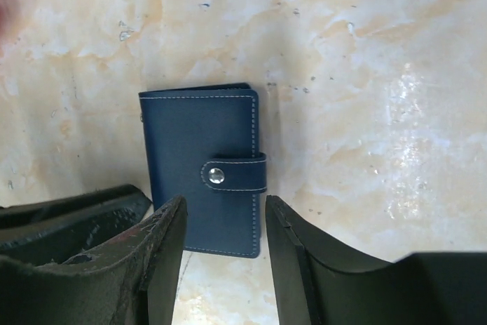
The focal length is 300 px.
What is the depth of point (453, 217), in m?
0.17
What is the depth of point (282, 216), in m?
0.11
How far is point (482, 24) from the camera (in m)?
0.15
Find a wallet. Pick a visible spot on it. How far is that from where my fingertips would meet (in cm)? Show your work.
Where the fingertips would meet: at (226, 200), depth ≈ 14.9 cm
Wallet: at (207, 159), depth ≈ 18.6 cm
Ahead = object depth − fingertip depth = 18.6 − 14.9 = 3.7 cm
Right of the fingertips ≈ -1.3 cm
Down from the fingertips ≈ -2.0 cm
Total distance = √(ahead² + right² + down²) = √(3.7² + (-1.3)² + (-2.0)²) = 4.4 cm
